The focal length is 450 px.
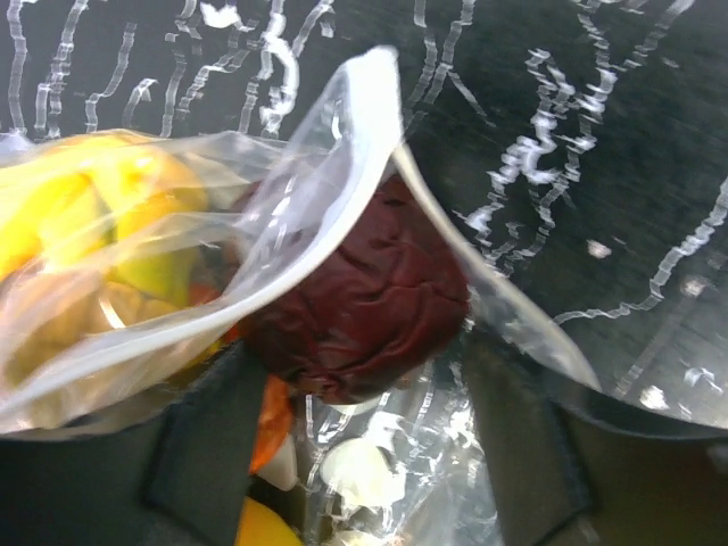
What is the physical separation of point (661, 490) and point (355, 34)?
0.509 ft

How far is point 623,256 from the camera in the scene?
13.3cm

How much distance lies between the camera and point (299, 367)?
12.7 cm

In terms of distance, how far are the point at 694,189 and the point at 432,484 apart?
0.130 meters

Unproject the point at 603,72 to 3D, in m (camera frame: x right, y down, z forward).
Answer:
(0.068, -0.060, 0.128)

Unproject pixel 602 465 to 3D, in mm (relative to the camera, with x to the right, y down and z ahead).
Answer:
(34, 28, 65)

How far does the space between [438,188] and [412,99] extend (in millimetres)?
31

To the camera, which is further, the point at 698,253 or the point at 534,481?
the point at 698,253

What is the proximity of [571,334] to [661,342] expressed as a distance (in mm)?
25

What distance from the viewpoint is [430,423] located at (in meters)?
0.163

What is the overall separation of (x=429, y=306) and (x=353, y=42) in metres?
0.099

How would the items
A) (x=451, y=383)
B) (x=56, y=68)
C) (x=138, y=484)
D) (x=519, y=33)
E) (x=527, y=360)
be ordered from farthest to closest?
(x=56, y=68), (x=451, y=383), (x=519, y=33), (x=527, y=360), (x=138, y=484)

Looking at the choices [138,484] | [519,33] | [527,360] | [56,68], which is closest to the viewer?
[138,484]

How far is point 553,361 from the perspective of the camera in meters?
0.144

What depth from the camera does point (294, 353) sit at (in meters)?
0.126

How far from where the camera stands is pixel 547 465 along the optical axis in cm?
8.1

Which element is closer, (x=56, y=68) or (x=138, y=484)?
(x=138, y=484)

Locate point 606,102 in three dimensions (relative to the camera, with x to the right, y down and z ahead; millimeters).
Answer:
(70, -51, 129)

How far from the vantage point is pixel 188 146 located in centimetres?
18.2

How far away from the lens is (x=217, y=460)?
0.322 ft

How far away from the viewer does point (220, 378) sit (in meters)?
0.103

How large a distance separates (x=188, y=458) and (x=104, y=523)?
0.079ft

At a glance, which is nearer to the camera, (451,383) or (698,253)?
(698,253)
